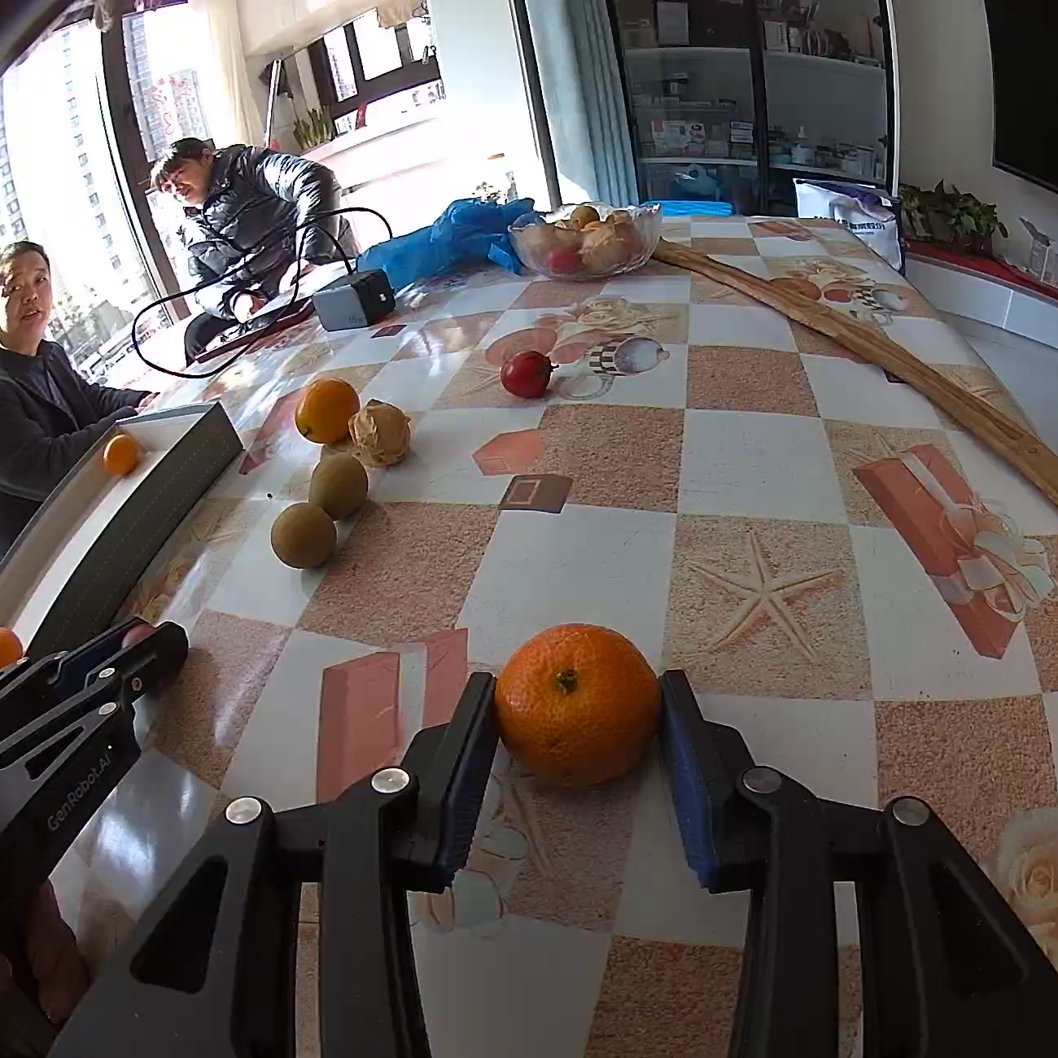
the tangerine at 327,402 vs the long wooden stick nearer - the long wooden stick
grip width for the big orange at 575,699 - 0.035 metres
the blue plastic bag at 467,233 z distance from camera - 0.392 metres
